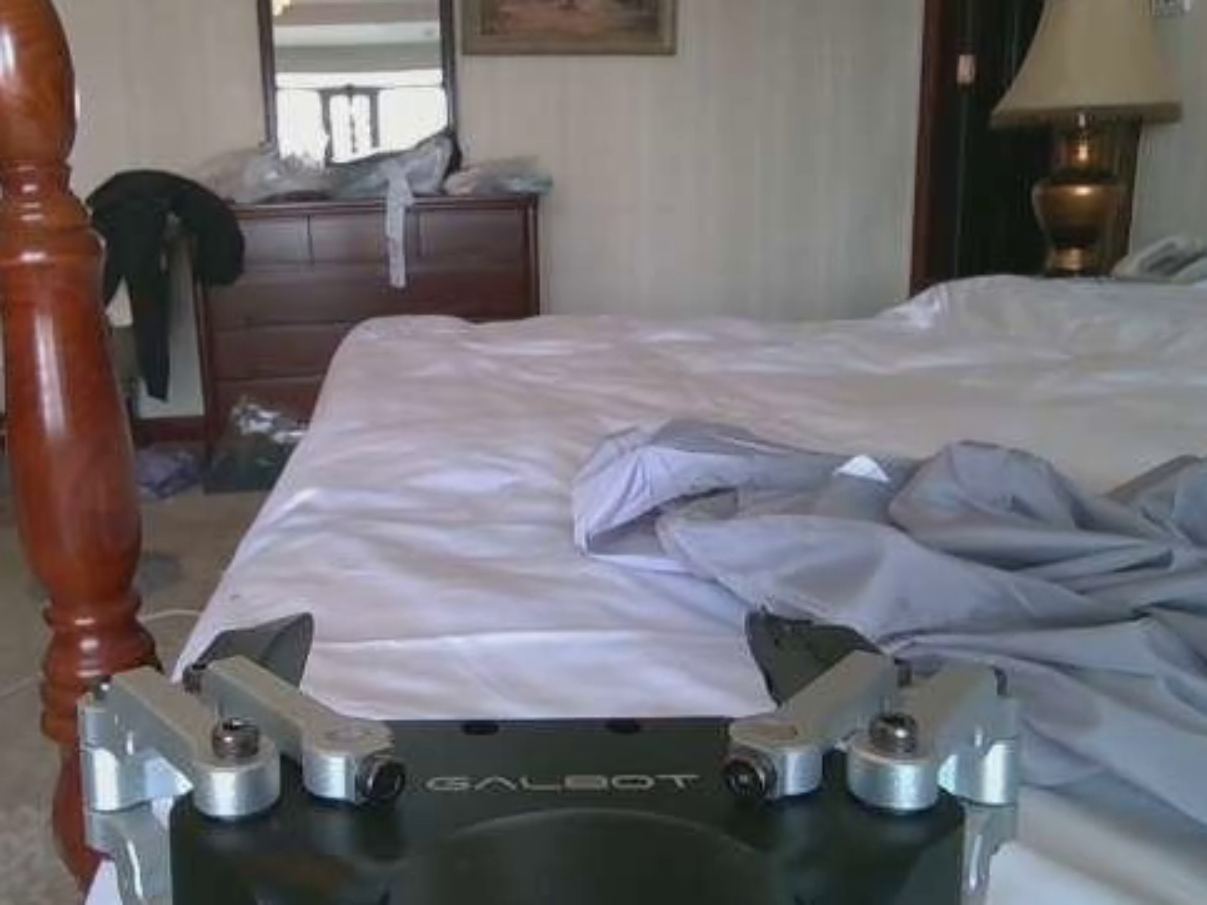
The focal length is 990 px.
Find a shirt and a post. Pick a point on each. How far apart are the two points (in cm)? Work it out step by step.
Shirt: pixel (925, 561), depth ~ 44.6 cm
Post: pixel (38, 293), depth ~ 74.5 cm
Difference in the image plane ~ 56.1 cm
Depth difference = 74.5 - 44.6 = 29.9 cm
Distance = sqrt(difference in the image plane**2 + depth difference**2) = sqrt(56.1**2 + 29.9**2) = 63.6 cm
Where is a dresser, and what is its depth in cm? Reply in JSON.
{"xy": [363, 283], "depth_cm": 333.0}
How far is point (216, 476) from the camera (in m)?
3.15
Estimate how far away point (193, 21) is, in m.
3.58
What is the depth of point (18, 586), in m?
2.36
